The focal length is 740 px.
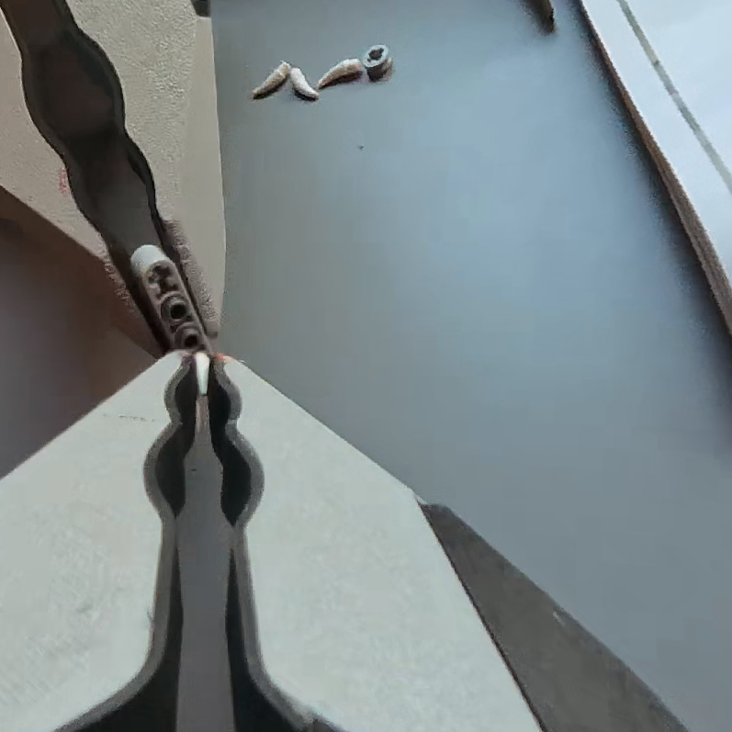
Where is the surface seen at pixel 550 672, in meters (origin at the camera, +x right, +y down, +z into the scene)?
(0.017, 0.031, 0.077)

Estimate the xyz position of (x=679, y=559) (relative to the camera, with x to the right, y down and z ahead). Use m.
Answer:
(0.051, 0.034, 0.140)

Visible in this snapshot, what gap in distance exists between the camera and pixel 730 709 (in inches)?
5.03

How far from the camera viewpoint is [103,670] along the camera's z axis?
0.067 meters

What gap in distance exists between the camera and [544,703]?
0.073 m

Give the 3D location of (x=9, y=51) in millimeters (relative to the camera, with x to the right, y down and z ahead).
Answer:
(-75, -65, 148)

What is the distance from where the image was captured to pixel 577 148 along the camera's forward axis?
18.5cm

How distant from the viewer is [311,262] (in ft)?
0.652

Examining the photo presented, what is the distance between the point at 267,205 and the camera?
0.700 ft

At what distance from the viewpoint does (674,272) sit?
6.46 inches

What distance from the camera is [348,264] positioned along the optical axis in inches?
7.63

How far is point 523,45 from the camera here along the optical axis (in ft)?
0.669
